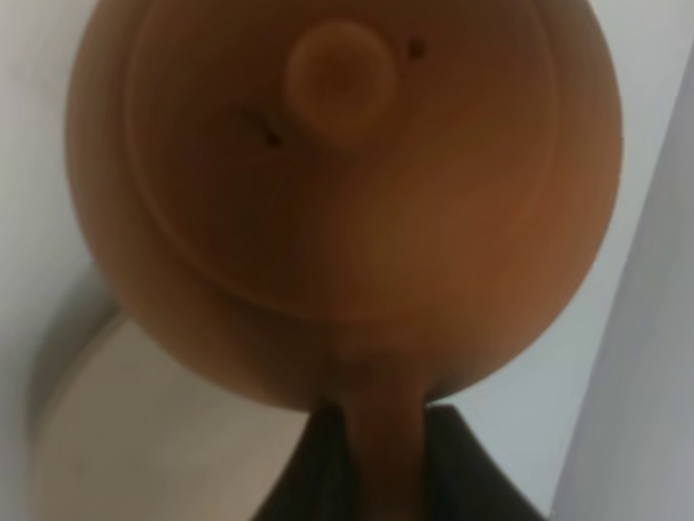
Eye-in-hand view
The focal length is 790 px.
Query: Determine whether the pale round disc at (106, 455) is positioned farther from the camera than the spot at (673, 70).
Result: No
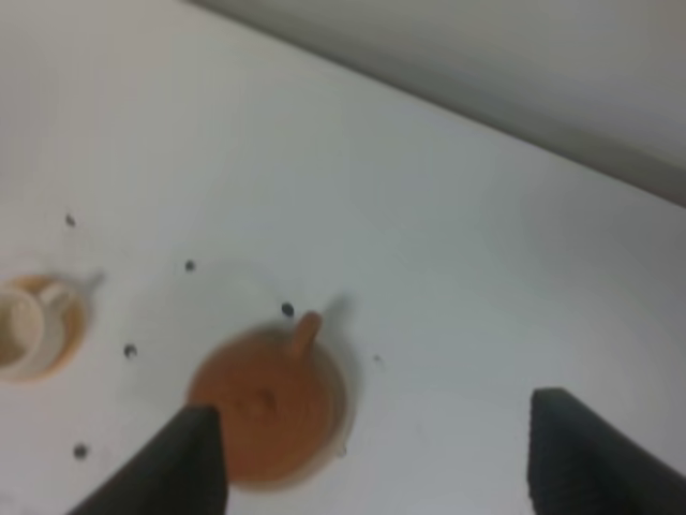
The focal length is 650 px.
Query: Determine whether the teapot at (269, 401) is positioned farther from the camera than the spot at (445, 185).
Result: No
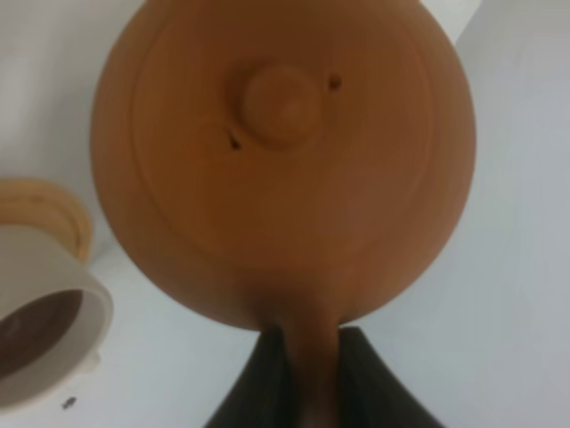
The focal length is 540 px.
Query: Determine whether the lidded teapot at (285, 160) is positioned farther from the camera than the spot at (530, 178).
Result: No
